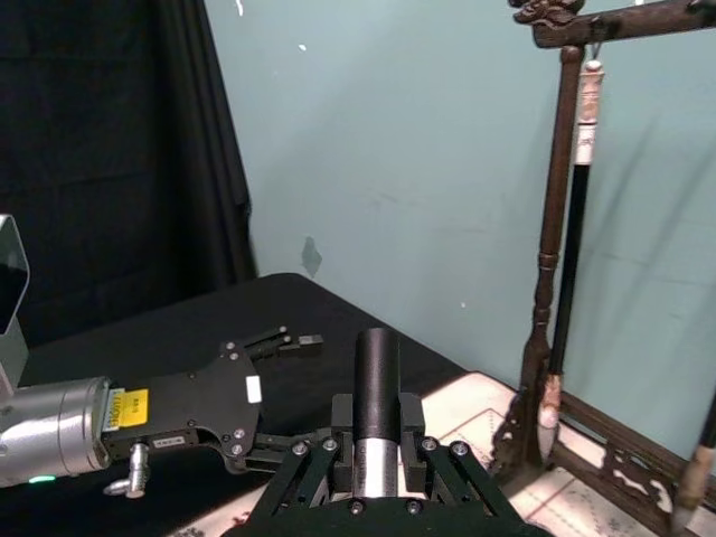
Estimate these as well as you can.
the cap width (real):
16 millimetres
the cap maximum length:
40 millimetres
